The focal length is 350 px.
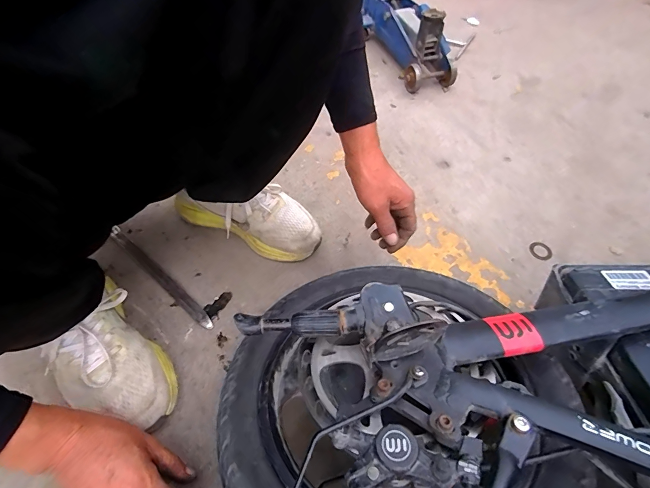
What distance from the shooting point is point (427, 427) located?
26.6 centimetres

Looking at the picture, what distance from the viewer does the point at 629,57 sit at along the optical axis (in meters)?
1.010

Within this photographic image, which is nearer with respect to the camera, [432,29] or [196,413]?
[196,413]

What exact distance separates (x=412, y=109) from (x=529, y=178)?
30.6 cm

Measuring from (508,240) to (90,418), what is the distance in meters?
0.642

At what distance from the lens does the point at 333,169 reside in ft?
2.311

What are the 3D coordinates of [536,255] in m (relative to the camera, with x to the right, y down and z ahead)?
(0.360, 0.019, 0.594)

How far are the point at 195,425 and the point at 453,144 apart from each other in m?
0.700

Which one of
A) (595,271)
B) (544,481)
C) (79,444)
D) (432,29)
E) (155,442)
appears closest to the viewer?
(544,481)

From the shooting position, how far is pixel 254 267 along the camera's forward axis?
56.0cm

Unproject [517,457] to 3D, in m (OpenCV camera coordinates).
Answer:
(0.129, 0.143, 0.234)

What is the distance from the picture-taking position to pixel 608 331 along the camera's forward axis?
1.056ft

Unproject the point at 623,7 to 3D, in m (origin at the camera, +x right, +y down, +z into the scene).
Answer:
(1.039, -0.823, 1.212)

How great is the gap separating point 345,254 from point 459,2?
123.5 centimetres

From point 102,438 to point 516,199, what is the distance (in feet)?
2.377

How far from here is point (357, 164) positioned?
43.1 cm

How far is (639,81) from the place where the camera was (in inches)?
36.27

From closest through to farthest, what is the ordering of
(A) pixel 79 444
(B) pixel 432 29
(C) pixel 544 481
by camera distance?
(C) pixel 544 481 < (A) pixel 79 444 < (B) pixel 432 29

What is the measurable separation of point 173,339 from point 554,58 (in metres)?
1.210

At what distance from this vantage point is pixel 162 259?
56.1 centimetres

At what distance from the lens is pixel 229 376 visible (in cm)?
37.0

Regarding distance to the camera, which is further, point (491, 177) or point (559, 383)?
point (491, 177)

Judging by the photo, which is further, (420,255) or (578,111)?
(578,111)
